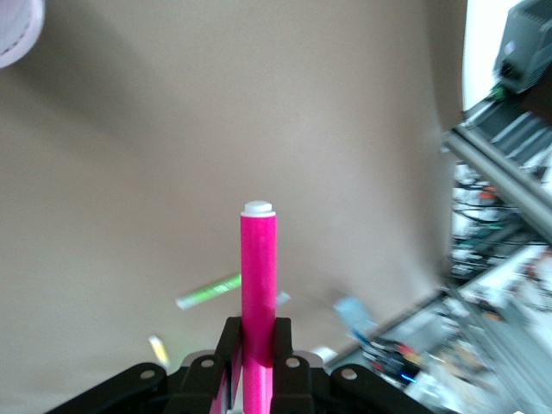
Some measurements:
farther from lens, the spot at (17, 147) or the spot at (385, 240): the spot at (385, 240)
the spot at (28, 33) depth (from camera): 17.6 cm
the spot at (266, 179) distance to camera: 49.0 cm
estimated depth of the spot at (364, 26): 37.3 cm
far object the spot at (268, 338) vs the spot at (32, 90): the spot at (32, 90)
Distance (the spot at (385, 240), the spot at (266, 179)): 49.2 cm
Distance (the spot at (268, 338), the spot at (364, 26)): 36.1 cm
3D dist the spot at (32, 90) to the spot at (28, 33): 12.7 cm
